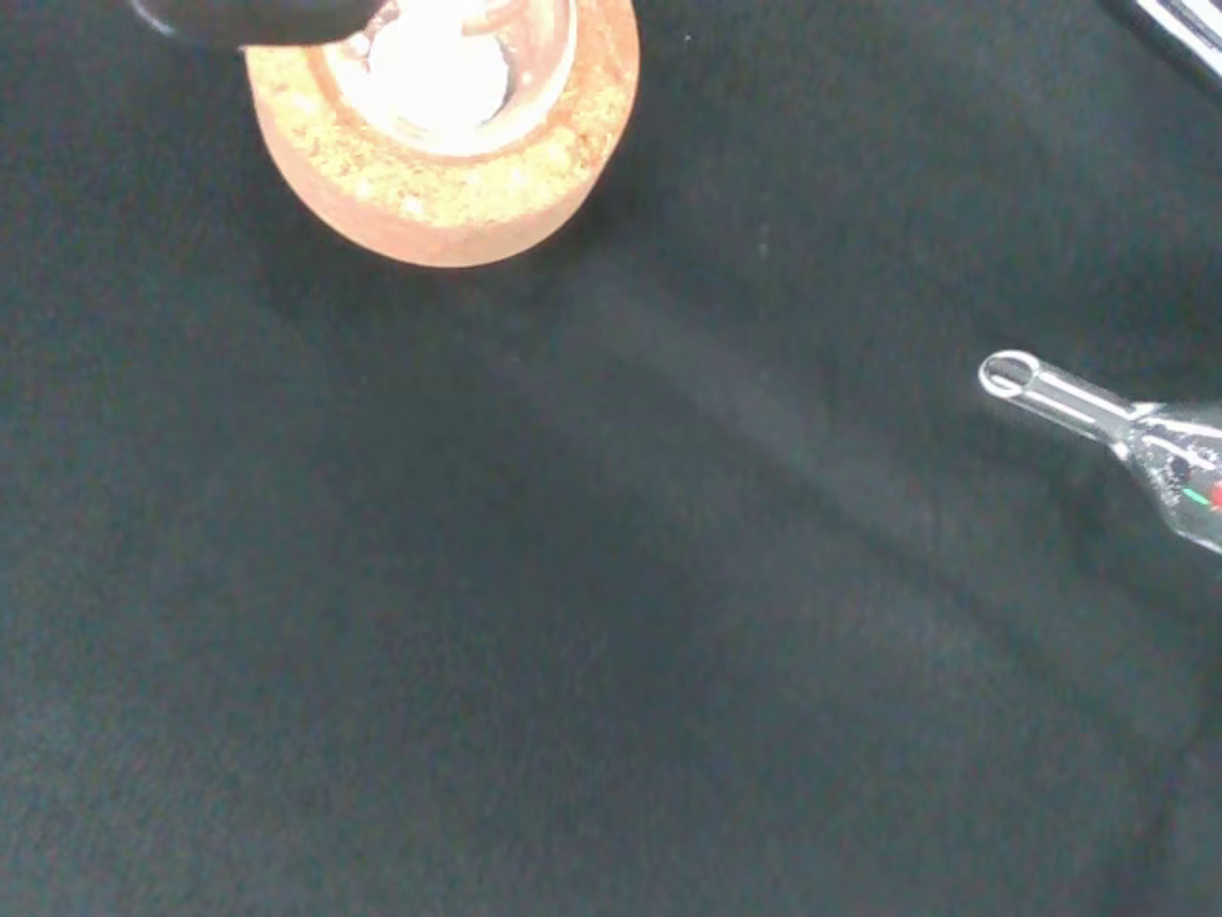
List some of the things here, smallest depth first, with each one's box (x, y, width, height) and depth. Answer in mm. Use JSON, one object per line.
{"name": "round cork stand", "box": [246, 0, 394, 267], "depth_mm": 228}
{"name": "clear glass tube", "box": [323, 0, 254, 157], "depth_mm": 230}

